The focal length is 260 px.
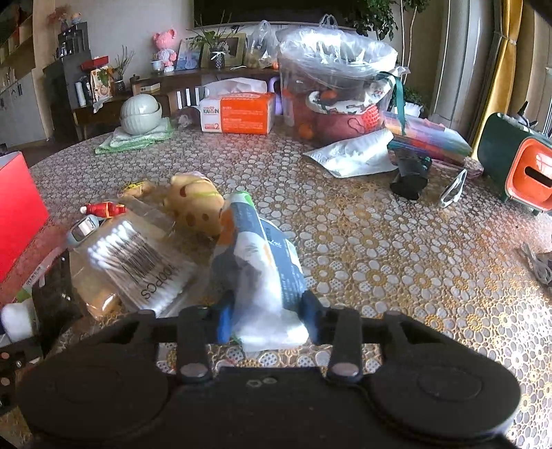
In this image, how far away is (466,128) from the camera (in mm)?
1097

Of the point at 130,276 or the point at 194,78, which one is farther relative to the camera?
the point at 194,78

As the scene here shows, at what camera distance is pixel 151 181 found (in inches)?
12.89

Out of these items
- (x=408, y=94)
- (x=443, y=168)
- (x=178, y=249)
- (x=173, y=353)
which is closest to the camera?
(x=173, y=353)

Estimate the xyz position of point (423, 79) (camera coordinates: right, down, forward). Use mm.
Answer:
(960, -988, 1193)

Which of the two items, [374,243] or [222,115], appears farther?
[222,115]

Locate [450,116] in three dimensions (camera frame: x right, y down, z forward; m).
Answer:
(1.047, -0.697, 1.117)

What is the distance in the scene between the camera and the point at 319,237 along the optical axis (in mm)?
249

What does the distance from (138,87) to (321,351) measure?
2.077 metres

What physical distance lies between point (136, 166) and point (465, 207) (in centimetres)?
51.8

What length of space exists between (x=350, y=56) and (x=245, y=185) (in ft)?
0.885

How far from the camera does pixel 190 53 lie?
1528 mm

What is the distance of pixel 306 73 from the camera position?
350mm

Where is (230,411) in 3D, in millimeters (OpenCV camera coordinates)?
(-8, 36, 44)

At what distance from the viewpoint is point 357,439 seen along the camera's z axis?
1.38 inches

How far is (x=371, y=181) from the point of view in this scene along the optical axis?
0.337m

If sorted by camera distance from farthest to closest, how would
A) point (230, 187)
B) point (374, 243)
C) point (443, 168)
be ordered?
point (443, 168), point (230, 187), point (374, 243)

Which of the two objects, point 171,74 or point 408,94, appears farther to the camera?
point 171,74

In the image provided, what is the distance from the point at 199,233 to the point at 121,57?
247.6 centimetres

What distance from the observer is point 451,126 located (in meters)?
1.142

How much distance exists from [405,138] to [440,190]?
0.133 metres

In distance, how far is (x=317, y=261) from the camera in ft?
0.743

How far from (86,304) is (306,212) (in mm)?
233
